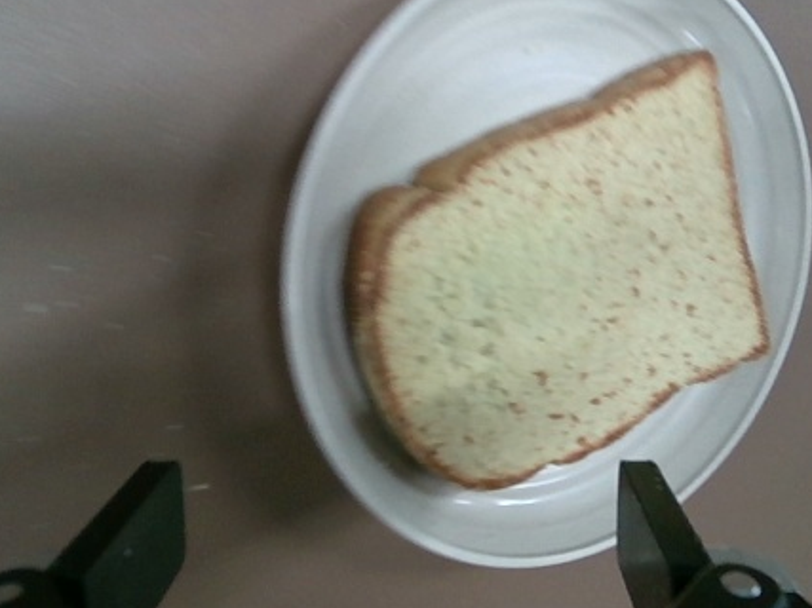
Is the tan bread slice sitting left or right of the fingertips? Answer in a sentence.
For the tan bread slice, it's right.
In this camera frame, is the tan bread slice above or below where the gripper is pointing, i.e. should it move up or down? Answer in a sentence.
Go up.
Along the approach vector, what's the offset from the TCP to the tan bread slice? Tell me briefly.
Still 8.5 centimetres.
